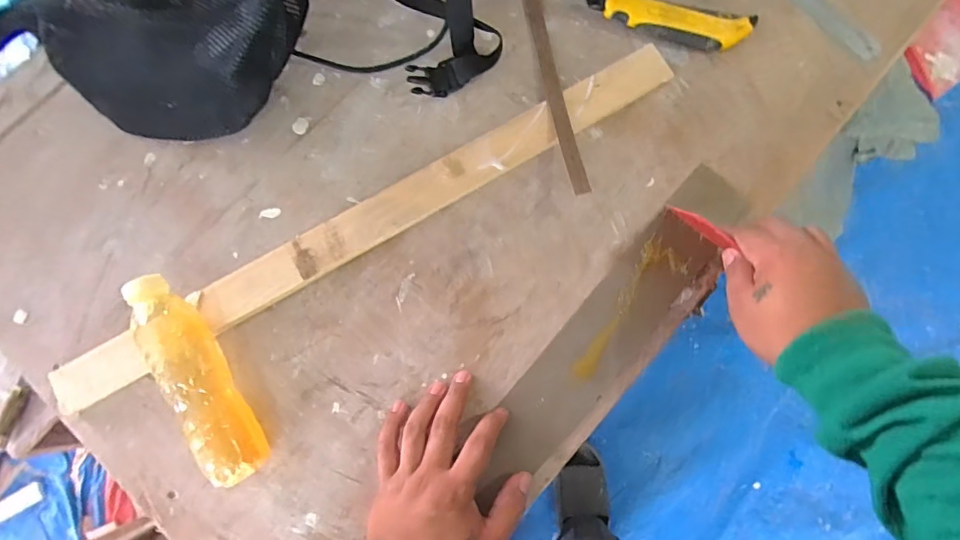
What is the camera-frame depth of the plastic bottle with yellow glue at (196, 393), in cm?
41.8
